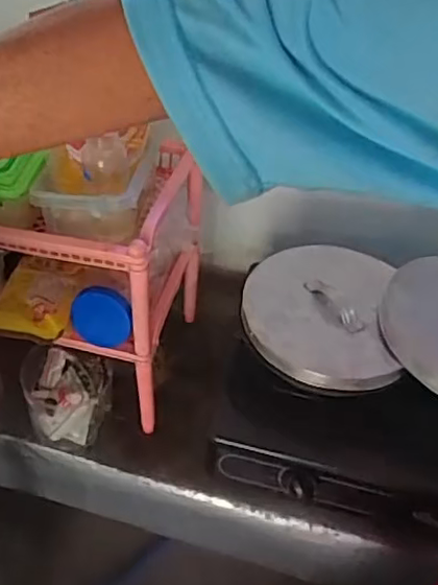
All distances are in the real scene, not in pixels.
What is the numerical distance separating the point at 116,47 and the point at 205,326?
0.846 m

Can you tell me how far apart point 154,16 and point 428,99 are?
12.1cm

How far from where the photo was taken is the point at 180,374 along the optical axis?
105.6cm

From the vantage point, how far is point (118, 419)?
0.992 m

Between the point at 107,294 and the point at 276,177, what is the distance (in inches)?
21.79

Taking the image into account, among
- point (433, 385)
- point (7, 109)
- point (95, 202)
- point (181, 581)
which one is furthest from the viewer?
point (181, 581)

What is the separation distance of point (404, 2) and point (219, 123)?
0.300 feet

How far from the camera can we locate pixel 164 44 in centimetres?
27.3

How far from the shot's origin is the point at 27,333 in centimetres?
85.3

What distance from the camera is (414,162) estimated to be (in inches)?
11.85

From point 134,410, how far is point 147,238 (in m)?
0.361

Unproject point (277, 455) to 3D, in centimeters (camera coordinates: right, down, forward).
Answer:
(7.5, 21.7, 87.1)

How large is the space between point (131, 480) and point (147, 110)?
0.762 meters

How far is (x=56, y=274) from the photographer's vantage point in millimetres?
913

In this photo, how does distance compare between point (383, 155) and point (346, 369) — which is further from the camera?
point (346, 369)

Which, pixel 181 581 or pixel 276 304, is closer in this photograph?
pixel 276 304

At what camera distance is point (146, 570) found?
1.211 metres

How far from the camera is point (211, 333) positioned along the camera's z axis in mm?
1075

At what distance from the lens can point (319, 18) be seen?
258 mm

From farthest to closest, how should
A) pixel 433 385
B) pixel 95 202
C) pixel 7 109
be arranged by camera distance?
pixel 433 385 → pixel 95 202 → pixel 7 109

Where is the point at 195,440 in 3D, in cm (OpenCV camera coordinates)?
(-3.9, 22.3, 97.3)

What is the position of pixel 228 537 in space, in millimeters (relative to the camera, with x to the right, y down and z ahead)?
(11, 373, 997)

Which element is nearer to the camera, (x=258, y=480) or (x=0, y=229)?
(x=0, y=229)
